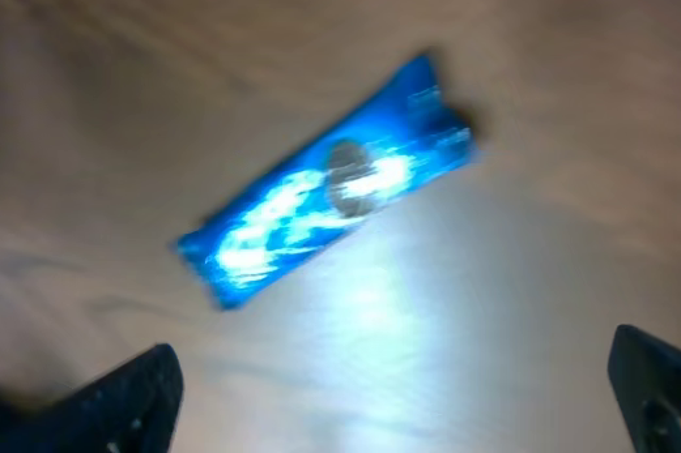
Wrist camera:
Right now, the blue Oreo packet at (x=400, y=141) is 15 centimeters from the gripper tips.
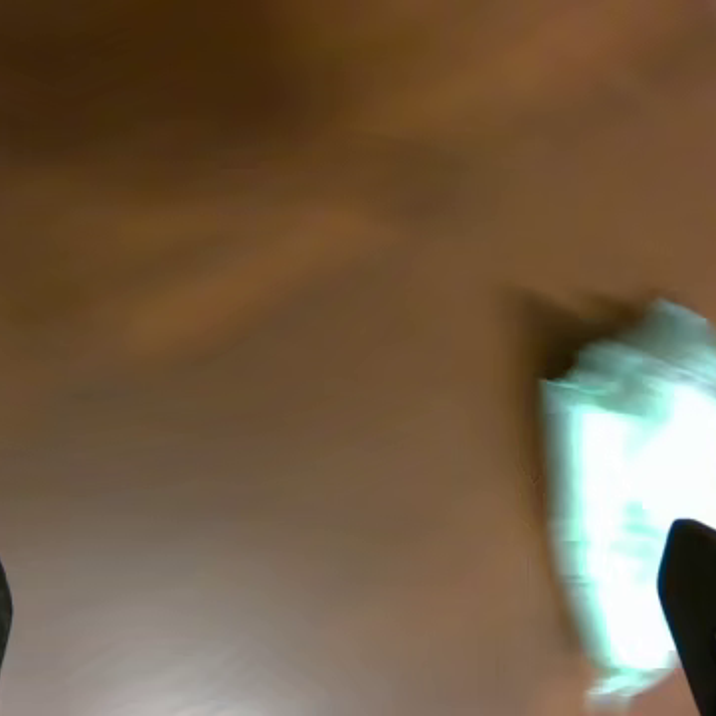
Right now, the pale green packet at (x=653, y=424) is 18 centimeters from the gripper tips.
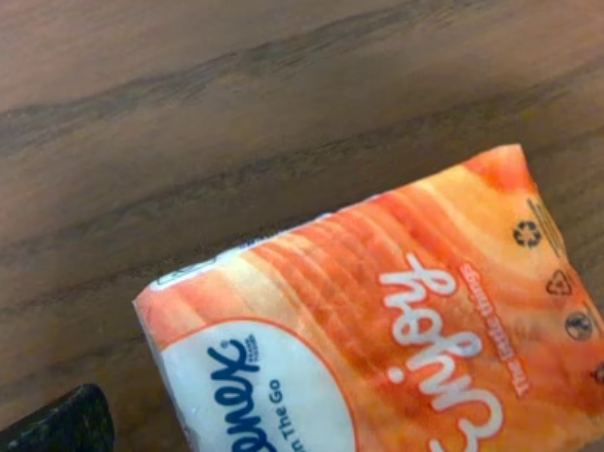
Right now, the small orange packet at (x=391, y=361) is 2 centimeters from the gripper tips.
